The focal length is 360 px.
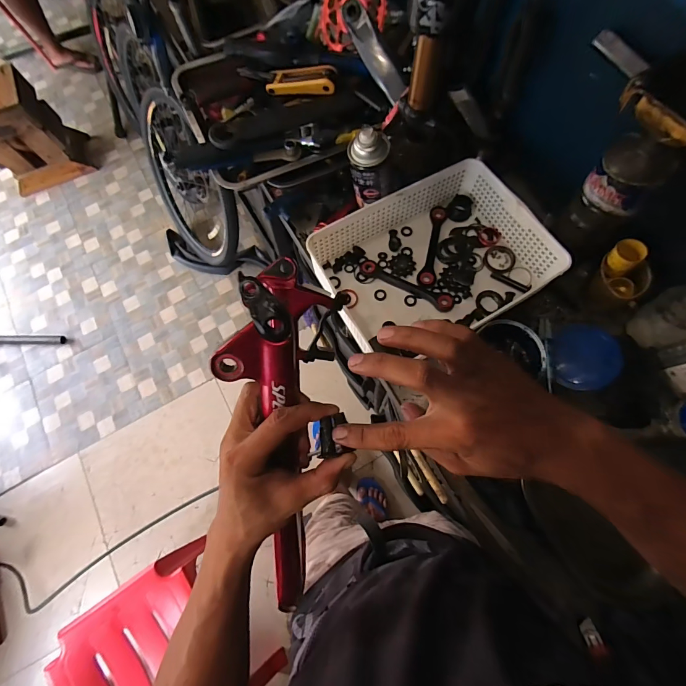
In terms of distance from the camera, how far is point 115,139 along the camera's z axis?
195.6cm

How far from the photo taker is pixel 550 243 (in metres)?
0.54

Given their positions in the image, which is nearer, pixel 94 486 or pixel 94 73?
pixel 94 486

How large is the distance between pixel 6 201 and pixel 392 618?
2.66 meters

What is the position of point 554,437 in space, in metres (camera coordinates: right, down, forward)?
(0.151, 0.068, 0.260)

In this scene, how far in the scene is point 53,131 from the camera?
173.0 centimetres

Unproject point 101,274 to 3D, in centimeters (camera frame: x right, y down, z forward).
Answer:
(-114.9, -32.5, 172.7)

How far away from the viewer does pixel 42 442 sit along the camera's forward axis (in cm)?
149.2

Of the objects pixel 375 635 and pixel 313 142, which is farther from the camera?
pixel 313 142

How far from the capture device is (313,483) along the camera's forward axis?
281 millimetres

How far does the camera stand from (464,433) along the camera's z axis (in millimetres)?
248

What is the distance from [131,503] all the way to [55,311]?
0.97 meters

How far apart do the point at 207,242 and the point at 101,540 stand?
127.9 centimetres

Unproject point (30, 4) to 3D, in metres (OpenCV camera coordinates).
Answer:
(-1.509, -1.637, 1.751)

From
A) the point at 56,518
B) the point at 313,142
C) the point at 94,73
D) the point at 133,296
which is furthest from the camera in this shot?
the point at 94,73

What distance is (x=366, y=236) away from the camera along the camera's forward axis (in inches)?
24.43

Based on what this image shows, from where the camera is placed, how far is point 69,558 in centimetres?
132.3

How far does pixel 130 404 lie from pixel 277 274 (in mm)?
1395

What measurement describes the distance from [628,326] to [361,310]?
0.43 metres

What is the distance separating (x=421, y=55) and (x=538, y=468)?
0.39 meters

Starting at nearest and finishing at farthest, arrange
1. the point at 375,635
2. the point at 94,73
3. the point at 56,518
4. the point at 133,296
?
the point at 375,635, the point at 56,518, the point at 133,296, the point at 94,73

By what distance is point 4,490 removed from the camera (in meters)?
1.44

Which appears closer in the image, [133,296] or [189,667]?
[189,667]
